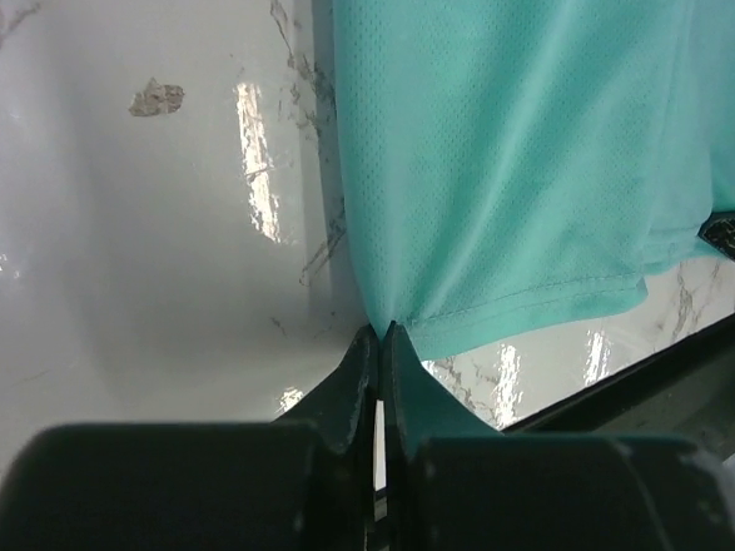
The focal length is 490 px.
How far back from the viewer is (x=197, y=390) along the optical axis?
130 mm

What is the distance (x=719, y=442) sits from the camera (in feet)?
1.128

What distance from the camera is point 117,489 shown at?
0.105 feet

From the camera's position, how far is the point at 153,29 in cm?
9.8

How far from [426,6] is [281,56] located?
3.9cm

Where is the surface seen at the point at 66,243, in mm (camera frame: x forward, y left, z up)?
(104, 63, 7)

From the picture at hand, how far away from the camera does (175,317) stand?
120 mm

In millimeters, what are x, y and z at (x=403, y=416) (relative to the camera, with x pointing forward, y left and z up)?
(81, -6, -23)

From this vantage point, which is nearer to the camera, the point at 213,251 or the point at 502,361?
the point at 213,251

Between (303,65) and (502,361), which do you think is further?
(502,361)

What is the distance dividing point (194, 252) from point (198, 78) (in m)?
0.039

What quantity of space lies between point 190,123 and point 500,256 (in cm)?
10.1

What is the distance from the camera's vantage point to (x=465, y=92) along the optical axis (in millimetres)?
136

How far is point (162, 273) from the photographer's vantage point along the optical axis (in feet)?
0.378

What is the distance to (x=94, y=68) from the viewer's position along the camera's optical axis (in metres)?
0.096

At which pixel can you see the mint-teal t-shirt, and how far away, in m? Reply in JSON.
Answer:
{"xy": [519, 150], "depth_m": 0.151}

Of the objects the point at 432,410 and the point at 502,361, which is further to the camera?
the point at 502,361

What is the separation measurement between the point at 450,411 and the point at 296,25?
9.0 cm
